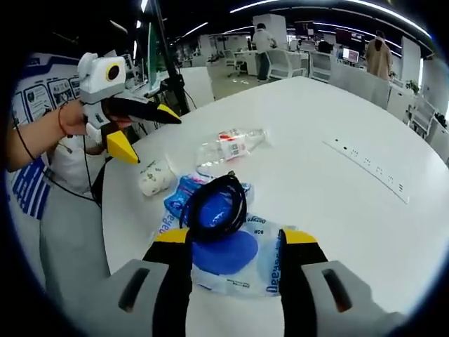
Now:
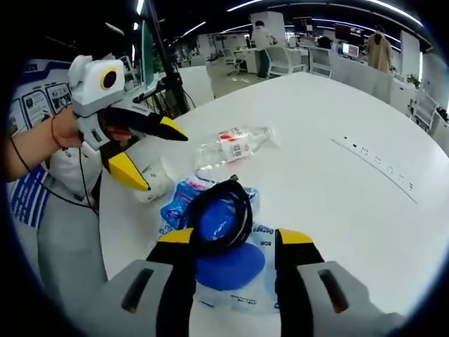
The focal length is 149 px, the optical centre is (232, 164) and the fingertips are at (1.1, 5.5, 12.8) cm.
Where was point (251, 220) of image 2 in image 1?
[245, 210]
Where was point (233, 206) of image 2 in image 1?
[231, 198]
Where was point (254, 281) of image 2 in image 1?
[248, 266]
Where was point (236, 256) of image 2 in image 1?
[231, 242]
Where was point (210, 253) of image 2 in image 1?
[208, 239]
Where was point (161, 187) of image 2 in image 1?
[164, 181]
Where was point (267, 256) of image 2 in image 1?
[260, 243]
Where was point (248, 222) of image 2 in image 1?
[243, 212]
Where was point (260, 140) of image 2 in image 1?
[256, 141]
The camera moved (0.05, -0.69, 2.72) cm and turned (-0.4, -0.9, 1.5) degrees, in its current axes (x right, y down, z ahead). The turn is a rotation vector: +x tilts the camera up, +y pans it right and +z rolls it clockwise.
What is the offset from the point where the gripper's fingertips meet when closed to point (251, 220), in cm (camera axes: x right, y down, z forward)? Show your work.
Match in image 1: (245, 210)
Lens distortion: too large to triangulate
Depth: about 16.3 cm
Right of the camera: about 2.3 cm
Down from the camera: about 6.5 cm
Offset = (right, down, depth) - fingertips = (2.3, 6.5, 16.3) - (1.1, 5.5, 12.8) = (1.2, 1.0, 3.5) cm
Is that point where the fingertips would close? no
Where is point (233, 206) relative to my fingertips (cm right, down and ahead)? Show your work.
Match in image 1: (231, 198)
Lens distortion: small
Without the rotation = (231, 198) rotated by (0.4, 0.9, -1.5) degrees = (234, 197)
Shift in y = 197 - 206 = -9 px, too small to triangulate
Depth: about 19.9 cm
Right of the camera: about 0.3 cm
Down from the camera: about 5.8 cm
Offset = (right, down, depth) - fingertips = (0.3, 5.8, 19.9) - (1.1, 5.5, 12.8) = (-0.8, 0.3, 7.1) cm
Is that point where the fingertips would close? no
